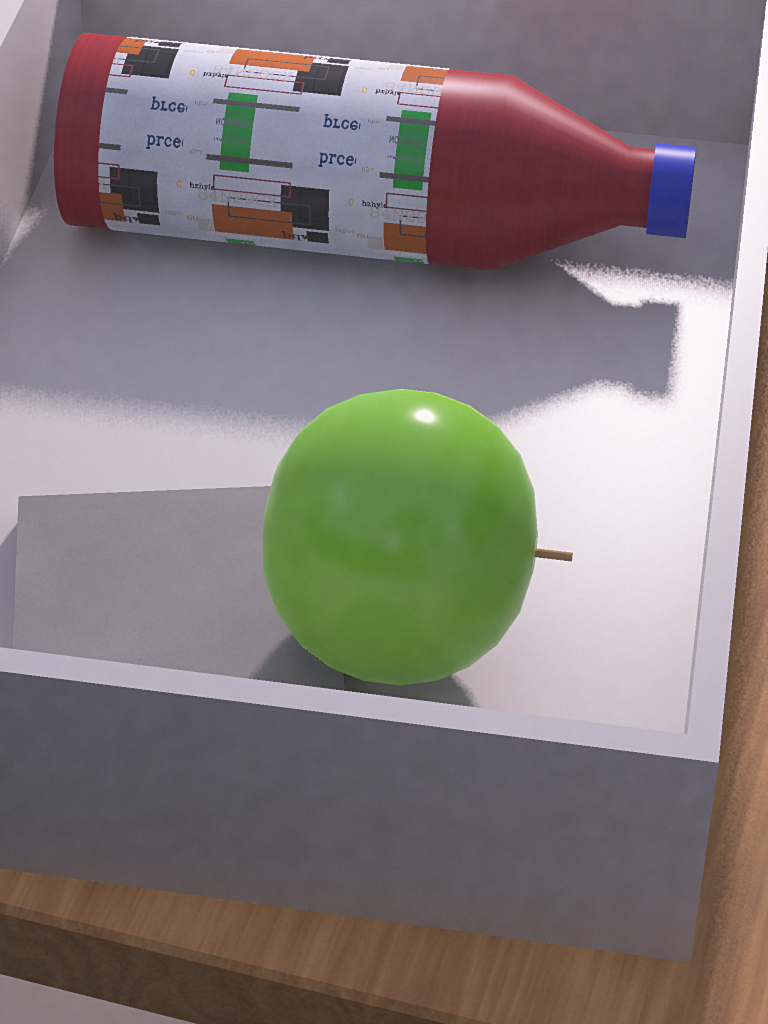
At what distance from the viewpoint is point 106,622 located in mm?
760

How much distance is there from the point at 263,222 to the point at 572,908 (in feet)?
0.956

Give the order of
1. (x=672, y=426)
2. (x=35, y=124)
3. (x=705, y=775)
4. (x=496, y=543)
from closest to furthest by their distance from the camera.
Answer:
1. (x=705, y=775)
2. (x=496, y=543)
3. (x=672, y=426)
4. (x=35, y=124)

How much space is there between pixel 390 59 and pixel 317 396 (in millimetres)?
169

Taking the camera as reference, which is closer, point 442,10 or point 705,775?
point 705,775

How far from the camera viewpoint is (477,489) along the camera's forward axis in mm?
702

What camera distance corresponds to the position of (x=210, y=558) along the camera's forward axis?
780mm

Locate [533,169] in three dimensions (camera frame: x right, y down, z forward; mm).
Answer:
(48, -110, 860)

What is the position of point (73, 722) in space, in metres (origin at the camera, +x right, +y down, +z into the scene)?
(-0.077, 0.052, 0.664)

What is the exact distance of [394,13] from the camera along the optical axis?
947mm

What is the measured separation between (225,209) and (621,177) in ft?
0.425

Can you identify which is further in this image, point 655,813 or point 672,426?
point 672,426

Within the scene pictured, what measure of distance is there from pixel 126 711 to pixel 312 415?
0.205 metres

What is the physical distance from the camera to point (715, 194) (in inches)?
36.87

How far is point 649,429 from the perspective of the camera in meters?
0.840

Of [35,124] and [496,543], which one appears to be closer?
[496,543]

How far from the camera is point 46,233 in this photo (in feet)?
2.999

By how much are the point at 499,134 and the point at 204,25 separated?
0.157 meters

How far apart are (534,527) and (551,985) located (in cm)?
12.4

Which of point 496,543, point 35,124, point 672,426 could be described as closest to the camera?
point 496,543

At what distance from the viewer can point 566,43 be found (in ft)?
3.098

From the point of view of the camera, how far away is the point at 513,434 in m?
0.838

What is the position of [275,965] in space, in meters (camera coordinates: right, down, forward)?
(-0.028, 0.116, 0.684)
